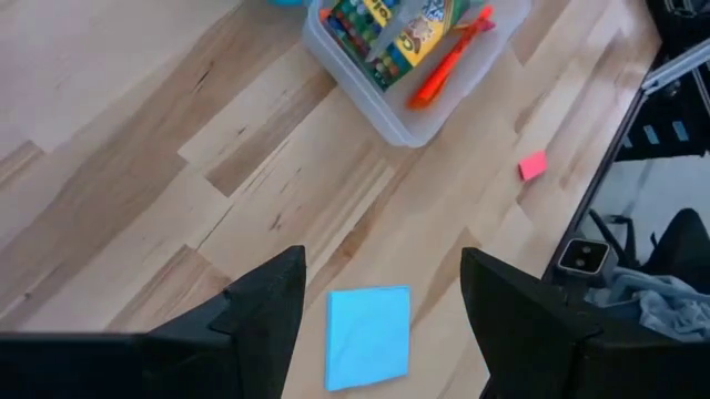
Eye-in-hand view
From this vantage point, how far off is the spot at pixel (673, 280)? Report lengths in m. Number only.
1.161

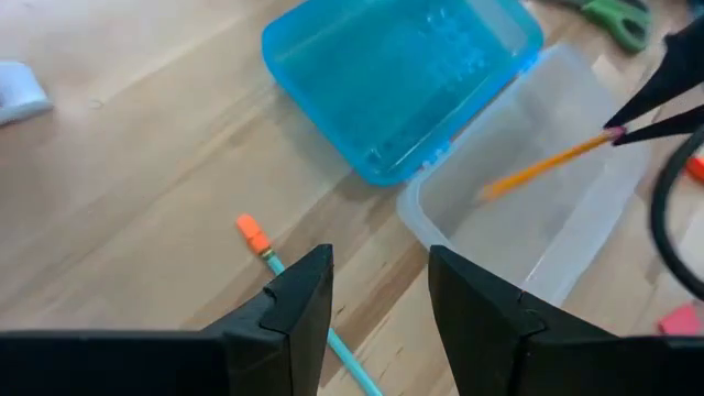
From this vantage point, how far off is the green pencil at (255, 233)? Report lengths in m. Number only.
0.223

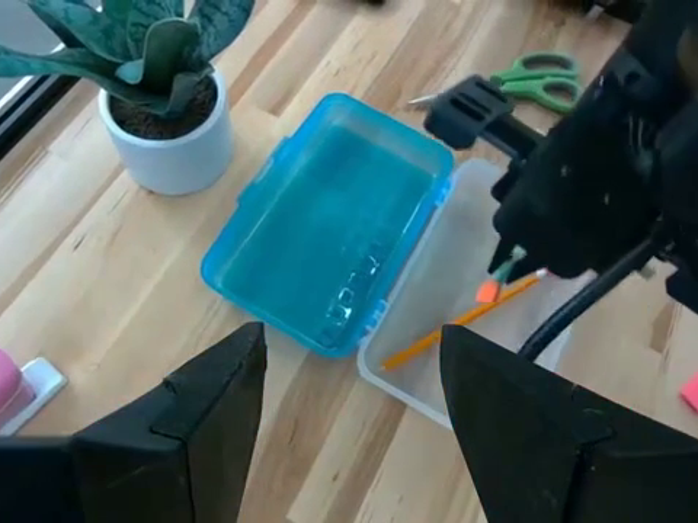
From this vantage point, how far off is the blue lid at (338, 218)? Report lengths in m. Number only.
0.413

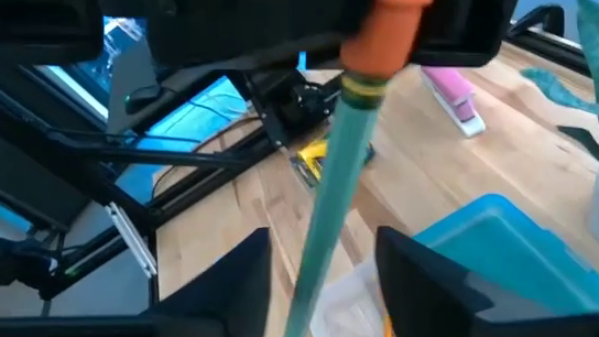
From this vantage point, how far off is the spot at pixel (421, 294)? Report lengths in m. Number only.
0.076

